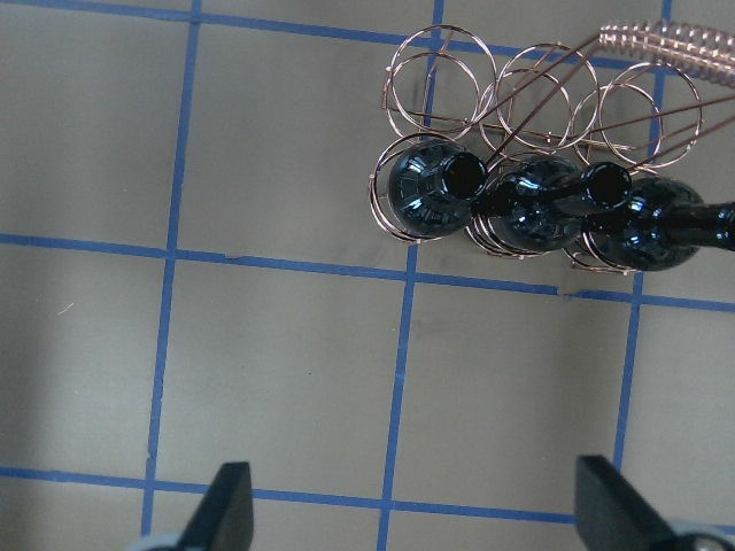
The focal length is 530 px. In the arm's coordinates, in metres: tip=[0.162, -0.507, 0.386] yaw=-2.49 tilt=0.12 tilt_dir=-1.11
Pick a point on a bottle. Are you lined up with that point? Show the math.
Bottle: at (438, 178)
Spot straight below the gripper: (375, 340)
Gap right in the image ~ 0.030 m
Gap up in the image ~ 0.115 m
Image right, in the arm's axes = (cos(yaw), sin(yaw)) = (cos(-2.49), sin(-2.49)) = (-0.795, -0.606)
Image up, in the arm's axes = (-sin(yaw), cos(yaw)) = (0.606, -0.795)
Move = gap right * image right + gap up * image up = 0.030 * (-0.795, -0.606) + 0.115 * (0.606, -0.795) = (0.046, -0.110) m
Goal = tip + move = (0.162, -0.507) + (0.046, -0.110) = (0.208, -0.617) m
Length of the move = sqrt(0.046**2 + (-0.110)**2) = 0.119 m
Lined up (within 0.02 m)? 0.119 >= 0.02, so no
